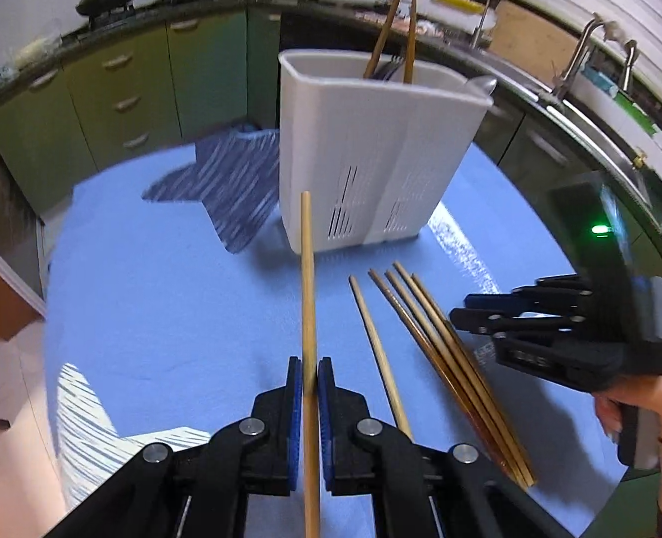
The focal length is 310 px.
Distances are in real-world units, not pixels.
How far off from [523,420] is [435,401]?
0.319ft

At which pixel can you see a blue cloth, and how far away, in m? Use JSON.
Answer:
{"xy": [151, 305], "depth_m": 0.222}

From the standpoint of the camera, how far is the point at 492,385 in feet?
0.746

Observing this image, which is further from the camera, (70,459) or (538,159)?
(538,159)

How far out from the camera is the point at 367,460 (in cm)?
6.4

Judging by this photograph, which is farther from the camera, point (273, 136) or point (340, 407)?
point (273, 136)

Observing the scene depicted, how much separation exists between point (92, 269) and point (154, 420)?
0.533 ft

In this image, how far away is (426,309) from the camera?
0.847 ft

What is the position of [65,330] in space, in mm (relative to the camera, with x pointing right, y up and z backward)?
(-234, -50, -192)

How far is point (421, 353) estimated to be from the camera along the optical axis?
23.5 cm

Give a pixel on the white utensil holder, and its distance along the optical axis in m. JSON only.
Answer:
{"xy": [371, 155], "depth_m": 0.194}

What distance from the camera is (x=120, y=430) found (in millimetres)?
161

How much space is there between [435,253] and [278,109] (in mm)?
1372

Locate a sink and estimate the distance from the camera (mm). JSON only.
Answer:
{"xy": [504, 66], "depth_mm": 756}

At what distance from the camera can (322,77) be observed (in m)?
0.187

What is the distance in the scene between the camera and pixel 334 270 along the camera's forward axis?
0.268 meters

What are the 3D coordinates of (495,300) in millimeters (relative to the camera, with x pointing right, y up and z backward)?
(135, -23, -226)

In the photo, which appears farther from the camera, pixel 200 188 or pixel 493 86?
pixel 200 188

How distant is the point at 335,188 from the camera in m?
0.212

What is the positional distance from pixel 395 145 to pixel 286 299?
14.4 cm
